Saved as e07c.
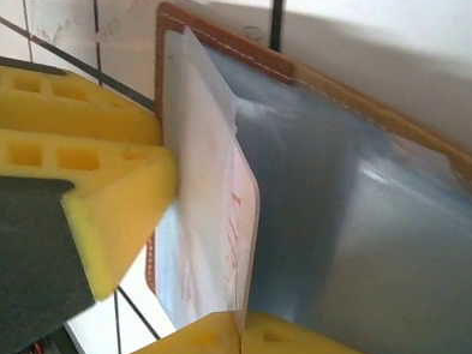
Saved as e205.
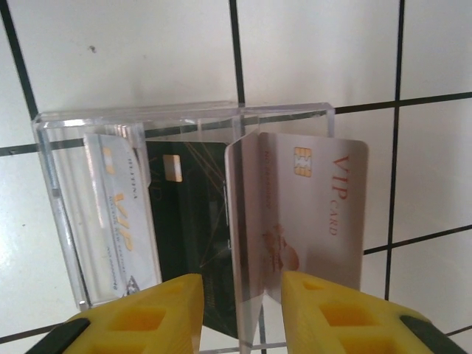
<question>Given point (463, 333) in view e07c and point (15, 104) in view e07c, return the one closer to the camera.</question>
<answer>Point (463, 333) in view e07c</answer>
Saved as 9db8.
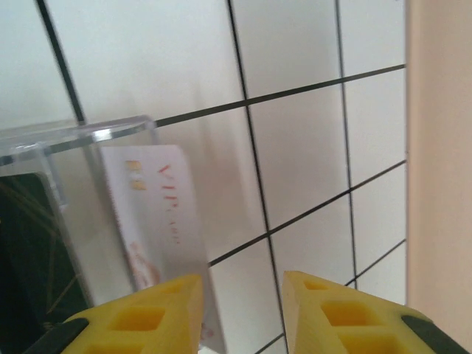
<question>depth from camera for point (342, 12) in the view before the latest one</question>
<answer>15.8 centimetres</answer>
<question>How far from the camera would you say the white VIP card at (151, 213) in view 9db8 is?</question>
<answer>10.9 centimetres</answer>
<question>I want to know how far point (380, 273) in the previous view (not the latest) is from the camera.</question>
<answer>21.2 centimetres</answer>
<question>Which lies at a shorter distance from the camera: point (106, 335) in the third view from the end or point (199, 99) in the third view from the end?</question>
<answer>Point (199, 99) in the third view from the end</answer>
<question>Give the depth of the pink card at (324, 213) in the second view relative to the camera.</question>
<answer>10.8 centimetres</answer>
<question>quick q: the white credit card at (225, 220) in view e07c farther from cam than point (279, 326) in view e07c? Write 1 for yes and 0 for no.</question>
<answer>1</answer>
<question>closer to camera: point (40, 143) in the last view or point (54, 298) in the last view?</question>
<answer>Point (54, 298) in the last view</answer>
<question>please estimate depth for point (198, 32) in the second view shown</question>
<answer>14.3 centimetres</answer>
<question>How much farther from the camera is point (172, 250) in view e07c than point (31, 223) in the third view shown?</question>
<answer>4.8 centimetres</answer>
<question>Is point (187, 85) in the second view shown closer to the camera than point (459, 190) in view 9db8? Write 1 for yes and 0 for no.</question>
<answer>1</answer>
